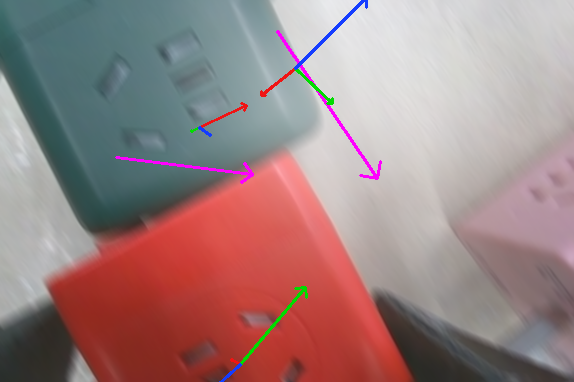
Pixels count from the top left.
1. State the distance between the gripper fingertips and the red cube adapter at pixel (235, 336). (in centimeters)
4.5 cm
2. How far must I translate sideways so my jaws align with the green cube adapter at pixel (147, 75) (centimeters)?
left by 1.4 cm
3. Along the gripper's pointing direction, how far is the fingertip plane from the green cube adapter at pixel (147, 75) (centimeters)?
0.7 cm
